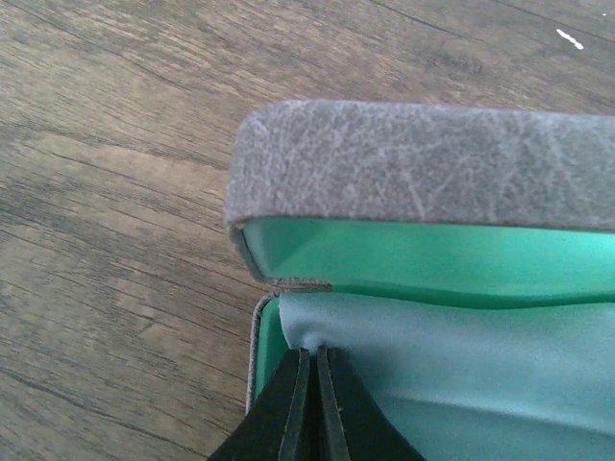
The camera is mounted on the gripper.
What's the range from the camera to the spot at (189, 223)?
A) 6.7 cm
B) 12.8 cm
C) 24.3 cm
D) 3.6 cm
B
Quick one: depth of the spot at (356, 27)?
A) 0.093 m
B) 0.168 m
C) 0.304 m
B
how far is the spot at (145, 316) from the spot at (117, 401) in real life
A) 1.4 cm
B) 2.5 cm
B
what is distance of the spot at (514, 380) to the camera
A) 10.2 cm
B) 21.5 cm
A
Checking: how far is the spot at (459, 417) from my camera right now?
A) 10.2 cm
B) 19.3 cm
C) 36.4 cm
A
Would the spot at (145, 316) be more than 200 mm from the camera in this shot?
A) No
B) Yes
A
